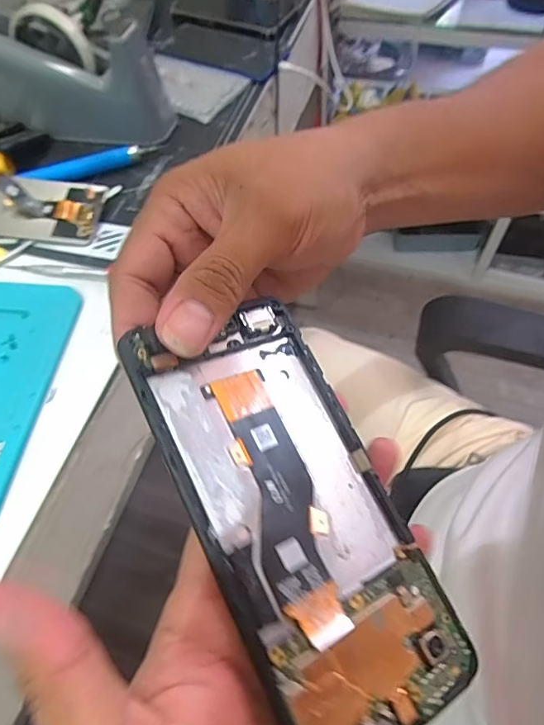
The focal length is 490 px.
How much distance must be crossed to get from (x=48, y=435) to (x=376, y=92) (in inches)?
47.36

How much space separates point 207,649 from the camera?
142mm

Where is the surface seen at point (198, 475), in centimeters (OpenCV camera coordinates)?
(-2.5, 3.8, 16.3)

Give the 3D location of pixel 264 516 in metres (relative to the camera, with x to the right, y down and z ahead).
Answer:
(-0.003, 0.053, 0.164)

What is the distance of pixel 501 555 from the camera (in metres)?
0.271

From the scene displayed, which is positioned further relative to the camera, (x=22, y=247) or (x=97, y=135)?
(x=97, y=135)

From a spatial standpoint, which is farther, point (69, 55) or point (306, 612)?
point (69, 55)

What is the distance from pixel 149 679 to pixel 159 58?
0.670 m

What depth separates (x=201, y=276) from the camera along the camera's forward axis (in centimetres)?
17.8

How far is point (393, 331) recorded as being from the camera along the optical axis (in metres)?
1.372

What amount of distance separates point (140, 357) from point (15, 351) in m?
0.285

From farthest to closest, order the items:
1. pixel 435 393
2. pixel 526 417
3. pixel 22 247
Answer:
1. pixel 526 417
2. pixel 435 393
3. pixel 22 247

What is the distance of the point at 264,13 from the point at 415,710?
2.728ft

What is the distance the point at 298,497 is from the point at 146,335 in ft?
0.265

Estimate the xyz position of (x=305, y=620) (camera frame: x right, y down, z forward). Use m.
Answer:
(0.011, 0.082, 0.150)

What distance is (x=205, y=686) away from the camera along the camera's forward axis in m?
0.134

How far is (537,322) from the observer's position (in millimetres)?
493

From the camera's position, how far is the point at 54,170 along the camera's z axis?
0.506 metres

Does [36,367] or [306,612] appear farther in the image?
[36,367]

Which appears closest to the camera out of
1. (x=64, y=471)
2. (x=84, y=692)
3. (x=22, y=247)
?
(x=84, y=692)

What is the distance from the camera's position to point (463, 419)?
49.1 centimetres

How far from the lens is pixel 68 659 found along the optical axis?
11.7 centimetres
